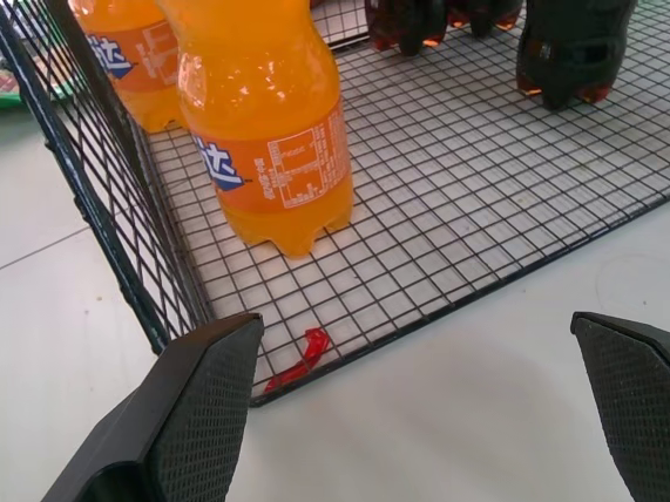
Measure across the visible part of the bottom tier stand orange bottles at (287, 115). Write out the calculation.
Actual span ≈ 5.8 cm
Edges: (194, 136), (342, 104)
Span in pixels = √((342 - 194)² + (136 - 104)²) = 151 px
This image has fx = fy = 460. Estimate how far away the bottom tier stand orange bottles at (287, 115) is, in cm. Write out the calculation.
Distance from the camera = focal length · actual span / span in pixels = 460 · 5.8 / 151 = 17.7 cm
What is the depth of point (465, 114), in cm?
28.3
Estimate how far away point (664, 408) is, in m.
0.072
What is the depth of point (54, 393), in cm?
18.2
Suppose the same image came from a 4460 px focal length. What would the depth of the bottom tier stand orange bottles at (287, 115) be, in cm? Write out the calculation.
Distance from the camera = focal length · actual span / span in pixels = 4460 · 5.8 / 151 = 171.3 cm
